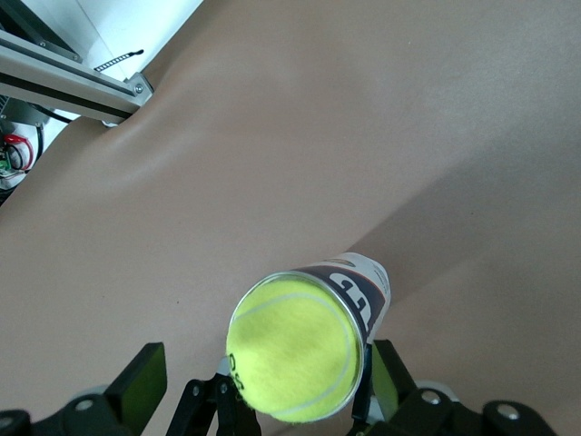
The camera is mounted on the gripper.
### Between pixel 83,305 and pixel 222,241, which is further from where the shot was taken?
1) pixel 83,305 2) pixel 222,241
1

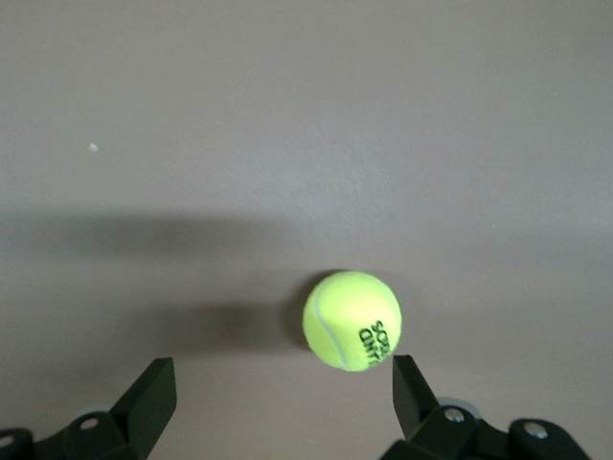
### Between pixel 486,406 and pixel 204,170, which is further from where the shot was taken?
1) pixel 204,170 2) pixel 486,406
2

